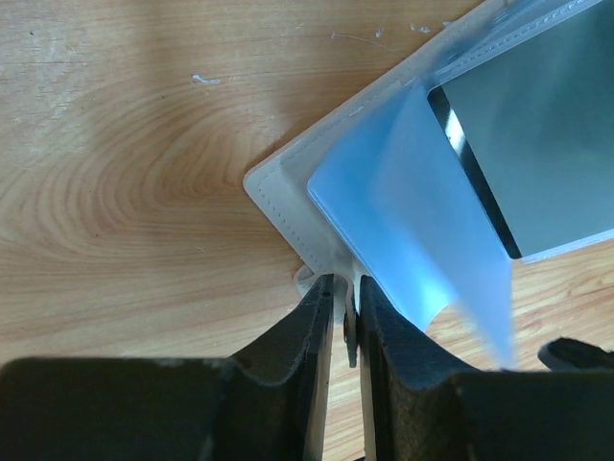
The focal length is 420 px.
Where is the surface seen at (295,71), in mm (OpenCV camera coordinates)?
(-3, -46, 120)

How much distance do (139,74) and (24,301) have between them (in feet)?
0.239

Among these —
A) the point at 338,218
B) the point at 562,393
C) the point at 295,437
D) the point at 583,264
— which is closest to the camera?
the point at 562,393

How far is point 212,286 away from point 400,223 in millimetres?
68

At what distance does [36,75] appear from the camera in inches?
4.06

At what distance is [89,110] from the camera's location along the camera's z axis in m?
0.109

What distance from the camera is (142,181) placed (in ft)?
0.398

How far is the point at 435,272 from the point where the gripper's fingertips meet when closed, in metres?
0.037

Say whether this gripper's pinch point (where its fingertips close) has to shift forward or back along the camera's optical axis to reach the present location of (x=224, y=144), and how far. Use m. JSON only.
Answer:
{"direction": "back", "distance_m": 0.025}

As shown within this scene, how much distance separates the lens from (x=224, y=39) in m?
0.111

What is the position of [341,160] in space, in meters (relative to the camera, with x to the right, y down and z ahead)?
(0.011, -0.022, 0.128)

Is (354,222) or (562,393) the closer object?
(562,393)

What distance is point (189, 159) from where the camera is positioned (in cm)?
12.2

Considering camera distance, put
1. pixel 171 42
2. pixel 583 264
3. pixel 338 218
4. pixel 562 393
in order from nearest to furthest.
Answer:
pixel 562 393 → pixel 171 42 → pixel 338 218 → pixel 583 264

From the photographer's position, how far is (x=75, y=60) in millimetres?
104

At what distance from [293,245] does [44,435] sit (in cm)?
11.4

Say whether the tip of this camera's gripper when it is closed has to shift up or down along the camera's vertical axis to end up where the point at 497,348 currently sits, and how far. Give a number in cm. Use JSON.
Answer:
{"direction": "down", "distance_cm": 4.6}

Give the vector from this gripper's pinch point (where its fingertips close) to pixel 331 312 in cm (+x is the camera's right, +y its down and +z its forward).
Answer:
(-0.7, 0.3, -3.7)

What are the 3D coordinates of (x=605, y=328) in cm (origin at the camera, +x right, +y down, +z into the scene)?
(19.7, 6.5, 25.3)

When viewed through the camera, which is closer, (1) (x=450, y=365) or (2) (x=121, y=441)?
(2) (x=121, y=441)

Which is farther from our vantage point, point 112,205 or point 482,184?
point 482,184

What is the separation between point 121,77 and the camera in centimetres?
10.8

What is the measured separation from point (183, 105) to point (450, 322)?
0.151 meters

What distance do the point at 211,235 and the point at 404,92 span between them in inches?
2.99

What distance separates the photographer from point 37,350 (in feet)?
0.440

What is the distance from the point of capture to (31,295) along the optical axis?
4.96 inches
